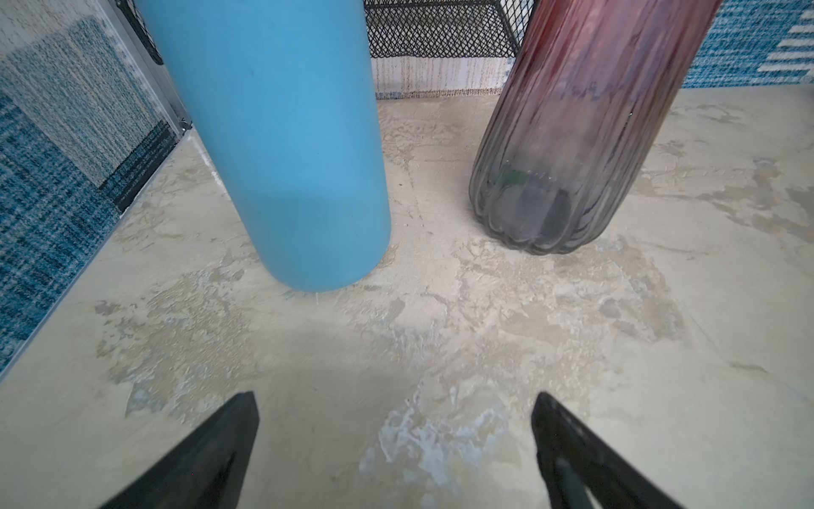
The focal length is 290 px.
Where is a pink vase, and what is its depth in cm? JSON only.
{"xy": [603, 62], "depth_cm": 13.5}
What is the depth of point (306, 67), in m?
0.11
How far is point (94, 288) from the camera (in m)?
0.21
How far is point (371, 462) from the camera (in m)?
0.14
